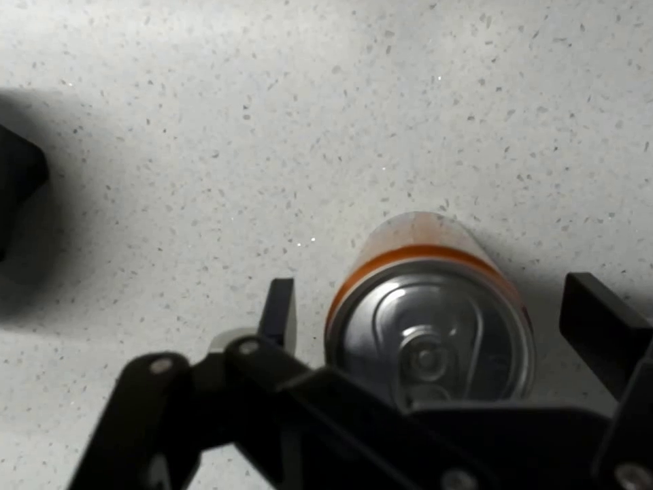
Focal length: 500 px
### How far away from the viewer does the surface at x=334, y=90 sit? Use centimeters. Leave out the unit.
23.0

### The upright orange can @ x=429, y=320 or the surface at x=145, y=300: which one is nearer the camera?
upright orange can @ x=429, y=320

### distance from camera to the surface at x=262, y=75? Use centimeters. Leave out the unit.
23.3

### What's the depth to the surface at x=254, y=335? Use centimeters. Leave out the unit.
12.0

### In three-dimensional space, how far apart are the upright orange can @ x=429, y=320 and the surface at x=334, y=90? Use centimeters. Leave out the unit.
13.1

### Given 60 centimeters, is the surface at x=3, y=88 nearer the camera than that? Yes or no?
Yes.

